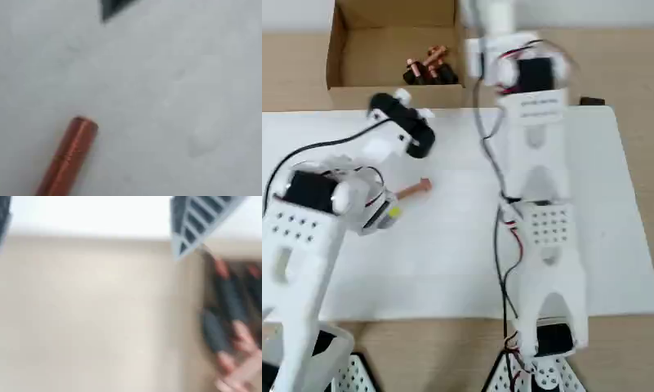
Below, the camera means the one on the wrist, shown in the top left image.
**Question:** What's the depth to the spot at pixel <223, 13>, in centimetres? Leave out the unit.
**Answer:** 21.4

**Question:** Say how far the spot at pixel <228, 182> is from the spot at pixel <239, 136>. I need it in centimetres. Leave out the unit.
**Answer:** 3.1

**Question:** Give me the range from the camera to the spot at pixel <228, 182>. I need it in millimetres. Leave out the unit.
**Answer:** 226

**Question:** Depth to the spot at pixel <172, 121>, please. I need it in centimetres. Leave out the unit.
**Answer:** 22.8

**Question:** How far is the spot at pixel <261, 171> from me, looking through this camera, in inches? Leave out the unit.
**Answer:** 8.7

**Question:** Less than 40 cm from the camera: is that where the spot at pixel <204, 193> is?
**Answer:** Yes.

